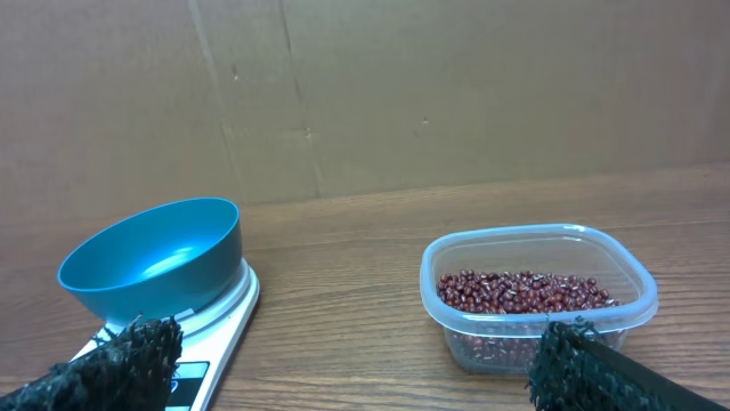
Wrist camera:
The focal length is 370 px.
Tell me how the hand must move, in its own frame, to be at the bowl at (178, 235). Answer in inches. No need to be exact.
You'd move 9 inches left, 6 inches down and 12 inches forward.
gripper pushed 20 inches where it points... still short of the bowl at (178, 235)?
no
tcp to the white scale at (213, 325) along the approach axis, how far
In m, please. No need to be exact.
Approximately 0.20 meters.
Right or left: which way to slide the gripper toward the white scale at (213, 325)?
I'm going with left.
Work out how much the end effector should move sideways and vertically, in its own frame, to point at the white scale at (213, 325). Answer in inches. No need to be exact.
Move 6 inches left and 7 inches down.
